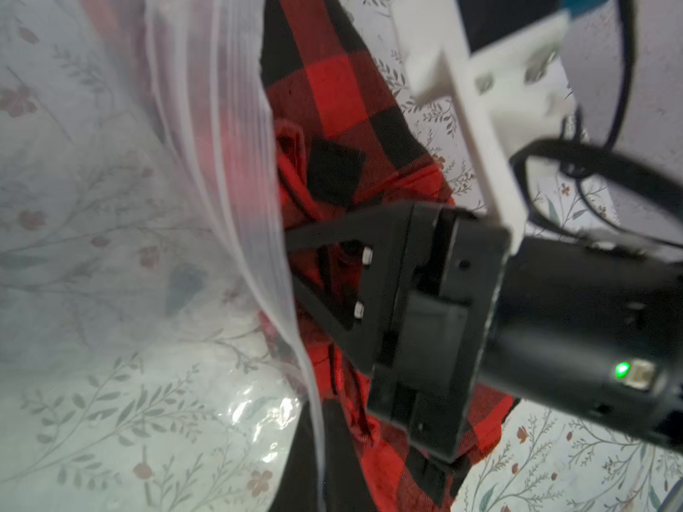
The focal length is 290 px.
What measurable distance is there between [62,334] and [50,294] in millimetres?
20

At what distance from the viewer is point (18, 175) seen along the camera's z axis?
0.135m

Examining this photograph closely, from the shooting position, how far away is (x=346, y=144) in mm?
162

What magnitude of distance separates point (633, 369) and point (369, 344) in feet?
0.242

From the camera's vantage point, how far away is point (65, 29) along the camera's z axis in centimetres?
14.9

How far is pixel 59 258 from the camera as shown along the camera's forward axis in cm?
13.8

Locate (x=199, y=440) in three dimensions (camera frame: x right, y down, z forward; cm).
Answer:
(-7.6, 9.3, 15.2)

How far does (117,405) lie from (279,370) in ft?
0.269

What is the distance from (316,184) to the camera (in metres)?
0.155

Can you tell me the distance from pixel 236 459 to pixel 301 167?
0.154 metres

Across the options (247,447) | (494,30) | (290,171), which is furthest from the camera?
(247,447)

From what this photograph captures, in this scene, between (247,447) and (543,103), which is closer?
(543,103)

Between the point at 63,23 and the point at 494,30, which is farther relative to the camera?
the point at 63,23

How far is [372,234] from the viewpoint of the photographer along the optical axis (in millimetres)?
108

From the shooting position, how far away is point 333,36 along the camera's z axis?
0.523ft

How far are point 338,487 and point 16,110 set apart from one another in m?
0.216

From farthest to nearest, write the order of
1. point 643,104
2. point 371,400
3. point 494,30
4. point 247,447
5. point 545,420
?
point 643,104
point 545,420
point 247,447
point 371,400
point 494,30

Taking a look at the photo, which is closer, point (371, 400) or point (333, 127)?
point (371, 400)

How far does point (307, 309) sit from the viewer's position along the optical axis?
0.134 m

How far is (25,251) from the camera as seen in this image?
0.437 feet

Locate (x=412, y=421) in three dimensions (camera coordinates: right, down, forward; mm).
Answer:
(22, 49, 93)

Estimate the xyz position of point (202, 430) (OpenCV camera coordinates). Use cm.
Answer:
(-7.5, 8.9, 15.3)
